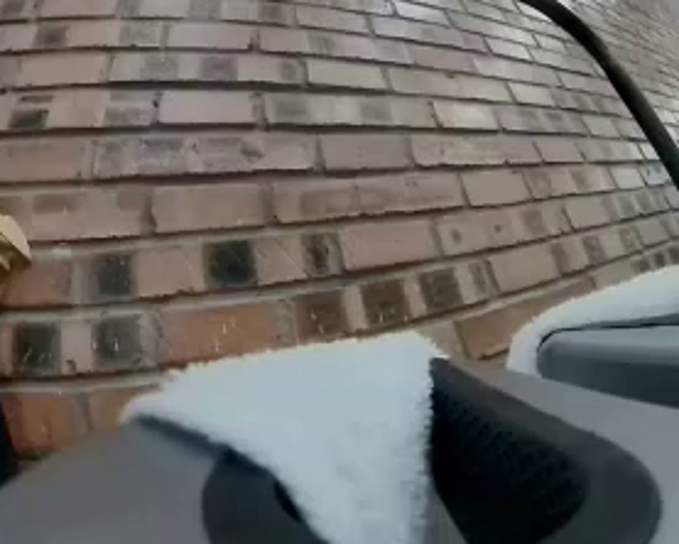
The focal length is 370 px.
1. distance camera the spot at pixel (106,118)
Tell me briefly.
37.8 cm from the camera.
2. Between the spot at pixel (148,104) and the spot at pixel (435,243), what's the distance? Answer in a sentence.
My estimate is 38.0 cm.
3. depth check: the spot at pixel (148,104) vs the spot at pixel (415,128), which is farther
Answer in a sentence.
The spot at pixel (415,128) is the farther one.
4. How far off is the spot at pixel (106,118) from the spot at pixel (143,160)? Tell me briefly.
~7.6 cm
